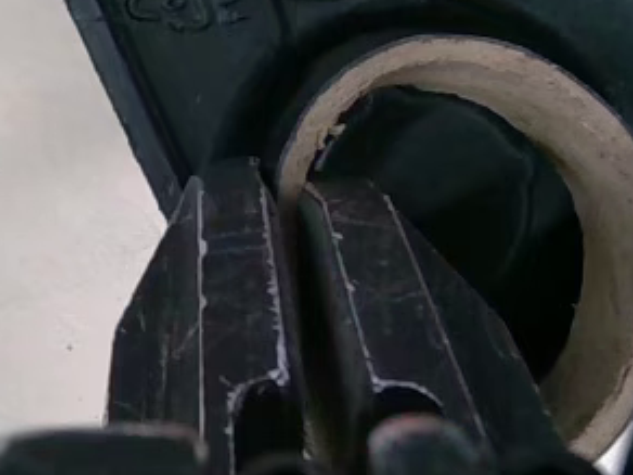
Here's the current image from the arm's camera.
(1) please estimate depth for the spot at pixel <239, 204>
(Unit: centimeters)
Solution: 10.2 centimeters.
(2) What's the depth of the spot at pixel <254, 345> in this frame (centimeters)?
Solution: 6.7 centimeters.
(3) What distance separates the spot at pixel <204, 393> from the camera (centimeters)?
Solution: 6.3 centimeters.
(4) Guess how far the spot at pixel <237, 257> is from the lens. (Unit: centimeters)
Solution: 8.5 centimeters.
(5) Depth to the spot at pixel <419, 350>, please. (Unit: centimeters)
Solution: 7.0 centimeters.
(6) What's the depth of the spot at pixel <389, 94> in this frame (centimeters)?
Solution: 12.2 centimeters.
